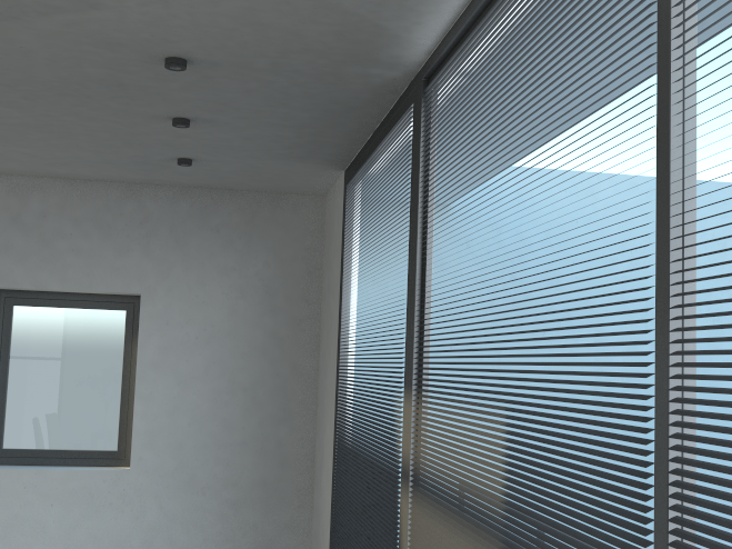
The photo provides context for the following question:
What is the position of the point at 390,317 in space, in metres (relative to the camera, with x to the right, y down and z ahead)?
(0.10, 0.17, 3.96)

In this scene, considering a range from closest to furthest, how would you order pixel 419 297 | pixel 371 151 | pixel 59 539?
pixel 419 297
pixel 371 151
pixel 59 539

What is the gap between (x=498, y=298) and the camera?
2525 mm

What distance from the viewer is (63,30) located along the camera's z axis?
3.40 m

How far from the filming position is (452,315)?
9.68 ft

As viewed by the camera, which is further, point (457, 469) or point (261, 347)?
point (261, 347)

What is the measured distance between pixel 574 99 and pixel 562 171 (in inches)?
7.1

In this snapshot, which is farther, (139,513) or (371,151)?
(139,513)

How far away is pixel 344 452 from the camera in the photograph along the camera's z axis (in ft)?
16.6

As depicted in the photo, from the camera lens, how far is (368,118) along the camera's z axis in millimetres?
4422

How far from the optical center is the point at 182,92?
4128 mm

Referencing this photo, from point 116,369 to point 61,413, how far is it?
1.41 feet

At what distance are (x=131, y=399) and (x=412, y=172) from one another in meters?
3.40

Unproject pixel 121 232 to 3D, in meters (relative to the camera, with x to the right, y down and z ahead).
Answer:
(-1.55, -0.26, 6.29)

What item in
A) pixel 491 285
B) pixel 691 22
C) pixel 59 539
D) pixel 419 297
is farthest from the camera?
pixel 59 539

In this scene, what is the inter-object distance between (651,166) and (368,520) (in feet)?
9.45

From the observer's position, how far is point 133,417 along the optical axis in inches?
244

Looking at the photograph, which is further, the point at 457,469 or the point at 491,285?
the point at 457,469

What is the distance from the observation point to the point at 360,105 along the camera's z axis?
4204 millimetres

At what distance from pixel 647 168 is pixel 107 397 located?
205 inches

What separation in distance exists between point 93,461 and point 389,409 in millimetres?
3101

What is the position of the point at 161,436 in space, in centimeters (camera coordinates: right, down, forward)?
(-128, 101, 622)

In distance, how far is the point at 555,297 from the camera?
7.16ft
